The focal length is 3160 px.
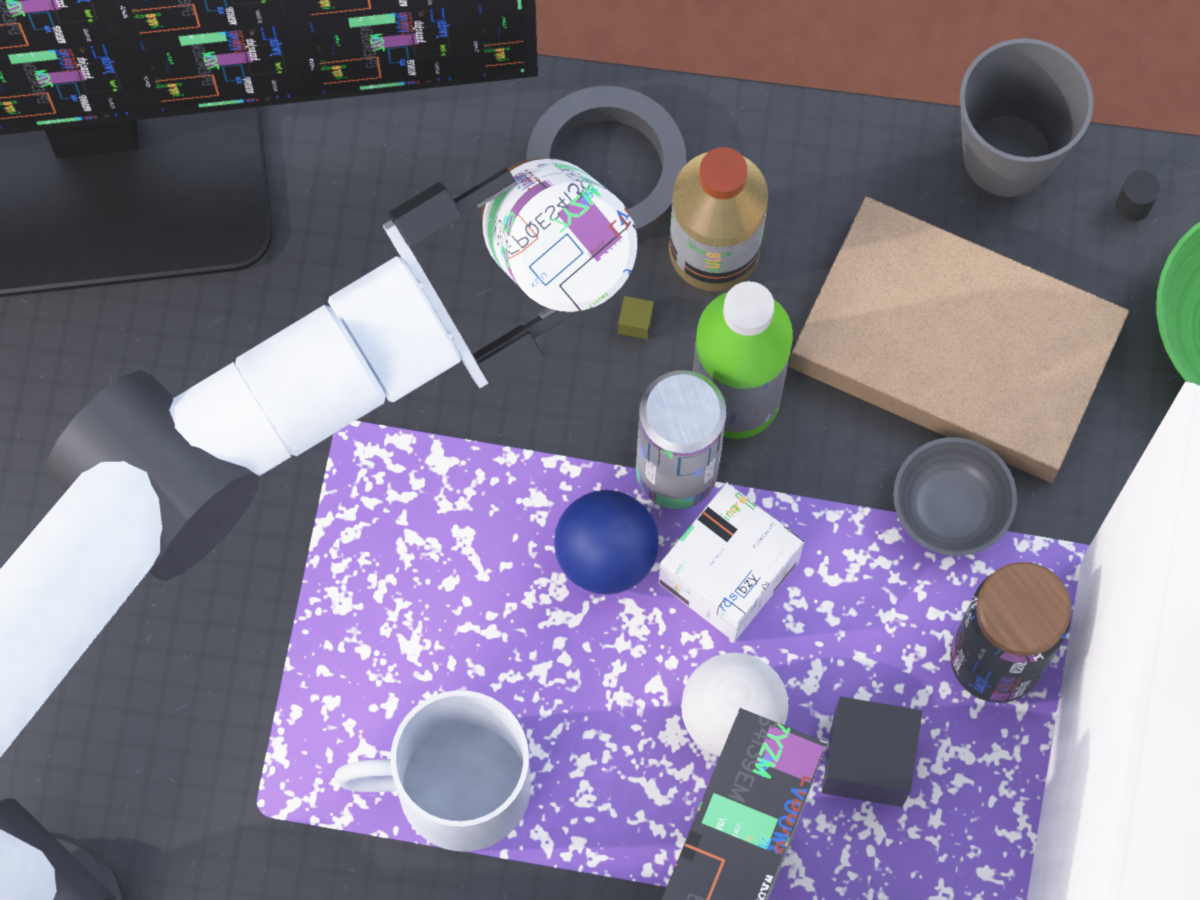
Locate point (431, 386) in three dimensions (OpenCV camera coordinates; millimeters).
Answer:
(-111, -42, 2075)

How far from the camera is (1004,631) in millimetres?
1885

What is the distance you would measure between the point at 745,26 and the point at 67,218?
118.2 centimetres

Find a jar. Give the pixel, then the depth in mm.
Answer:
[1010,632], 1885 mm

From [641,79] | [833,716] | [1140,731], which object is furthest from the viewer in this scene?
[641,79]

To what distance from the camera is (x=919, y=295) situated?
2.06 m

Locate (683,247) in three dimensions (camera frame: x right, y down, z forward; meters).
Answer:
(0.054, -0.131, 2.045)

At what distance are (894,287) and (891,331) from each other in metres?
0.03

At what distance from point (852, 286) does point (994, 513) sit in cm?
17.4

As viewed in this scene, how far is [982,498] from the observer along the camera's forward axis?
204.9 centimetres

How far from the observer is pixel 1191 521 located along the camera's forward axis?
65.67 inches

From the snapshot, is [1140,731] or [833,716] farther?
[833,716]

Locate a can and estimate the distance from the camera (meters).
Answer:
(680, 439), 1.923 meters

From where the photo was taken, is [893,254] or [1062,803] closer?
[1062,803]

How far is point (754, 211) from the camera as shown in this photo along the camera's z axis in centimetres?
200.0

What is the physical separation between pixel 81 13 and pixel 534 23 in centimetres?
28.3

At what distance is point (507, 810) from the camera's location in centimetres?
191.3

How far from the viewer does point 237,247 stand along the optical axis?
209.2cm

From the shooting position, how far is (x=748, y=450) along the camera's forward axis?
6.769ft
